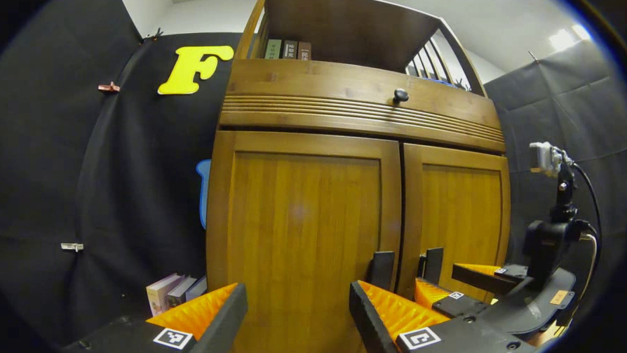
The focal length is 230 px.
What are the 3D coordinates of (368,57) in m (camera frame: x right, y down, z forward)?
(0.232, -0.547, 0.774)

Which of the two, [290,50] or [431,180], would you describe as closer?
[431,180]

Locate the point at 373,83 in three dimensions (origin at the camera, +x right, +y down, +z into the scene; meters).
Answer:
(0.108, -0.186, 0.356)

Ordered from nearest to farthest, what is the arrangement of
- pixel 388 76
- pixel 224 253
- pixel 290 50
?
pixel 224 253 → pixel 388 76 → pixel 290 50

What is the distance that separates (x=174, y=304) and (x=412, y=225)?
1.670ft

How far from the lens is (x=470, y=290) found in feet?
1.024

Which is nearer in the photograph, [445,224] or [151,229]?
[445,224]

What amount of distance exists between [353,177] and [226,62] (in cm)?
82.9

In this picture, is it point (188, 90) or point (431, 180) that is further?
point (188, 90)

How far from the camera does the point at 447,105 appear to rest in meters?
0.365

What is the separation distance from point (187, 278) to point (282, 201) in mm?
426

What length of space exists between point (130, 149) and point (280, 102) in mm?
682

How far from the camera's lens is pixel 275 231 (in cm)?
29.8

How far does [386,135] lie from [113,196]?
87.5 cm

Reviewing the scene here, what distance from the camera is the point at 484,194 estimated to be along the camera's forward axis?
0.342 metres

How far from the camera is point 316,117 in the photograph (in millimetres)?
329

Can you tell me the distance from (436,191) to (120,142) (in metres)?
0.981

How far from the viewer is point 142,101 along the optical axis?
2.137 ft

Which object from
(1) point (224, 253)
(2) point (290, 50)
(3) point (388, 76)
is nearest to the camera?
(1) point (224, 253)

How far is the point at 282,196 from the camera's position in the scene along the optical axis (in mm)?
307

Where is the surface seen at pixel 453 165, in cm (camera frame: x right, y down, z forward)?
(24.7, -2.3, 34.1)

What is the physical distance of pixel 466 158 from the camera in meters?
0.346

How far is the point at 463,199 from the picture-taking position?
335 millimetres
